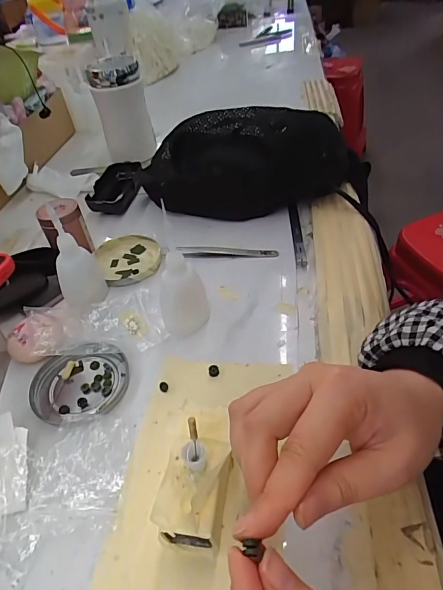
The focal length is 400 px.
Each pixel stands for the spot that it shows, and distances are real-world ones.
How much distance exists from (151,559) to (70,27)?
129.1 cm

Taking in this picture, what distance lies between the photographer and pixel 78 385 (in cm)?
34.0

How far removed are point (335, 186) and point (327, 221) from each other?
6.7cm

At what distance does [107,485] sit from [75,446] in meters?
0.036

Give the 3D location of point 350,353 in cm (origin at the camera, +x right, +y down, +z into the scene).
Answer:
(10.7, 4.9, 33.3)

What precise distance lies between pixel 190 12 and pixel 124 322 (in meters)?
1.070

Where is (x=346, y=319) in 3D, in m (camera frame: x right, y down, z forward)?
(0.111, 0.022, 0.356)

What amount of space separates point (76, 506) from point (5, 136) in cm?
49.8

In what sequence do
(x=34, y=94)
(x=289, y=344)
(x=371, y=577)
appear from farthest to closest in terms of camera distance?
(x=34, y=94)
(x=289, y=344)
(x=371, y=577)

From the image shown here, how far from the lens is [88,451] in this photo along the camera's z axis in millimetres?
281

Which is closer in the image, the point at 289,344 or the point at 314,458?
the point at 314,458

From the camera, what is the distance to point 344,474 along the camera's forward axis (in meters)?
0.187

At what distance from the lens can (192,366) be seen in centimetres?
34.1

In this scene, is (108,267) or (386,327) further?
(108,267)

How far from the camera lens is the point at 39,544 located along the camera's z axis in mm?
247

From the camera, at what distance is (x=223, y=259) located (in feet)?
1.453

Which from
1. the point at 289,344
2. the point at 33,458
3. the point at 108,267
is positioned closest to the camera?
the point at 33,458

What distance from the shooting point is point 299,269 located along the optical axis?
416mm

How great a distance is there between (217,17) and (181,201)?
1.063 m

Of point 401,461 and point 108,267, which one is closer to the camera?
point 401,461

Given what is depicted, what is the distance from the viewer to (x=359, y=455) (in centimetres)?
19.6

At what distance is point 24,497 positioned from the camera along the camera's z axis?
26.3 cm

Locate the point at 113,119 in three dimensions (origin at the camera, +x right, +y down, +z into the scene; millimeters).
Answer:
(-160, -261, 597)
